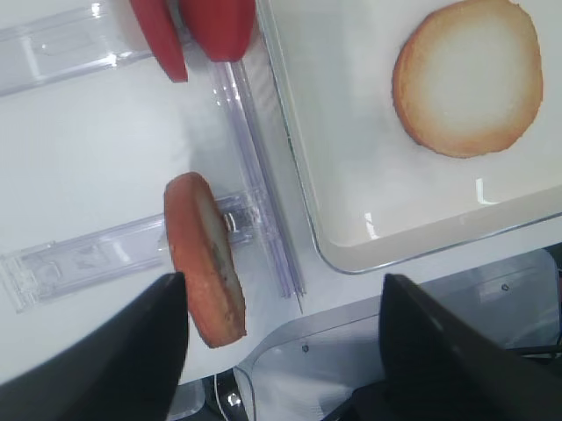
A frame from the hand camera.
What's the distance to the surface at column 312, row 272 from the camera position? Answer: 31.0 centimetres
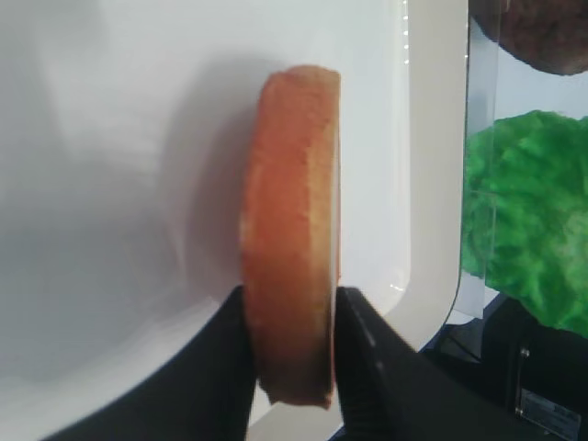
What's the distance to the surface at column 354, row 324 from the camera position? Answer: 9.5 centimetres
